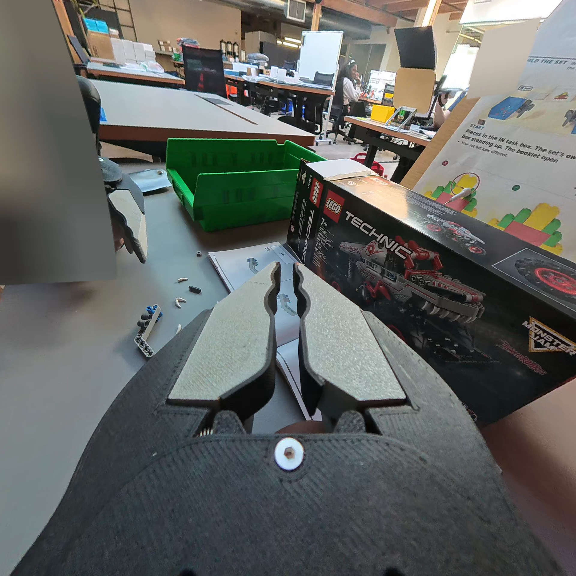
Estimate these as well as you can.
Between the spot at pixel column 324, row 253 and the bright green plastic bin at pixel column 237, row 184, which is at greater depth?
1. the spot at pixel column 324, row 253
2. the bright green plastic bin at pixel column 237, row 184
2

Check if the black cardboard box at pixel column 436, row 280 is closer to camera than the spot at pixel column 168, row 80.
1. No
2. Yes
2

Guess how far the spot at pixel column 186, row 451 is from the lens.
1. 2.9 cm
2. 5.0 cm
2

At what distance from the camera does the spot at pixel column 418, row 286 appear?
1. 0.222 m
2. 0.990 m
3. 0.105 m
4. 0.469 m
1

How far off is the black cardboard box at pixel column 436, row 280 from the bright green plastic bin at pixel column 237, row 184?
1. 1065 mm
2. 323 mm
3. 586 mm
2

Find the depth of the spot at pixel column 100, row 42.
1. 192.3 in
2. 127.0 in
2

